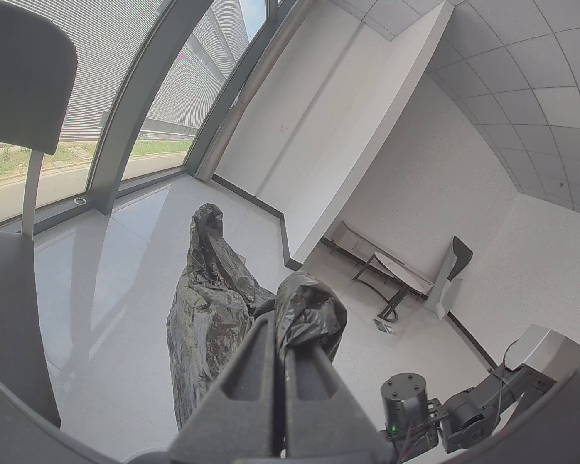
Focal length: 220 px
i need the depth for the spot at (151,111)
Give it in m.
The depth is 1.108 m.
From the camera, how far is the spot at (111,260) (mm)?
Around 804 mm.
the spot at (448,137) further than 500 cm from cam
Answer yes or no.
No.
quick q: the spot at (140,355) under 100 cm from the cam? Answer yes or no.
Yes.
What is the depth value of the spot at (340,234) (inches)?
Estimated at 115.3 in.
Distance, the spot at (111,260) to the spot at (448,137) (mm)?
I'd say 3963 mm.
